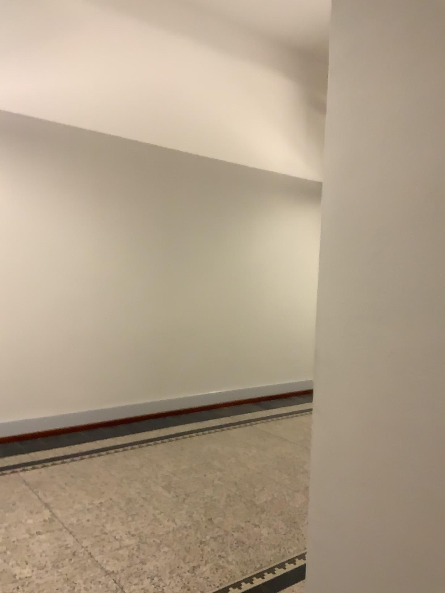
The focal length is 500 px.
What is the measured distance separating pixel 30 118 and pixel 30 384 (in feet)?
8.10

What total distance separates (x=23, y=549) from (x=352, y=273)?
2.39m

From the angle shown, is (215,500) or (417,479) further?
(215,500)

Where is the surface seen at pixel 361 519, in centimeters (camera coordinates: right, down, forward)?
(49, 80, 174)

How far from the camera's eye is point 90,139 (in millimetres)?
4977

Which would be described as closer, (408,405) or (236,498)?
(408,405)

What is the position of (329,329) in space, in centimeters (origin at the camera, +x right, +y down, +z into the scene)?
(41, 15, 189)

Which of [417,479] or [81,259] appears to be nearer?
[417,479]

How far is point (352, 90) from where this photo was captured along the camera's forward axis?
5.97ft

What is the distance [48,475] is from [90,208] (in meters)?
2.53

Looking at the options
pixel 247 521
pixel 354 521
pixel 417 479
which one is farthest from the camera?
pixel 247 521

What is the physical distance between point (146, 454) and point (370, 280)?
3145 millimetres

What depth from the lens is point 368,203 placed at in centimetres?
175

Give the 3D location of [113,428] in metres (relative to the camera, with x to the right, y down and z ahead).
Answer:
(-1.07, 1.37, 4.93)

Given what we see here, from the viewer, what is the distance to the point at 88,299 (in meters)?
4.98

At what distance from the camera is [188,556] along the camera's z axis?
2.78m

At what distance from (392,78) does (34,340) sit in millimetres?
3986

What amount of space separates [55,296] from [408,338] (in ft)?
12.7

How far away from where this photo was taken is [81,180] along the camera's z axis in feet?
16.1

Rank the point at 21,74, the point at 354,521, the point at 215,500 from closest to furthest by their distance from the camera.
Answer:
the point at 354,521 < the point at 215,500 < the point at 21,74

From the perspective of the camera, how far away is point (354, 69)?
183 cm

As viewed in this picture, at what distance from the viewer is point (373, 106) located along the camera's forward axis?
1736 millimetres

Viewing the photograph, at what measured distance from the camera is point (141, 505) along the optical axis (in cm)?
334
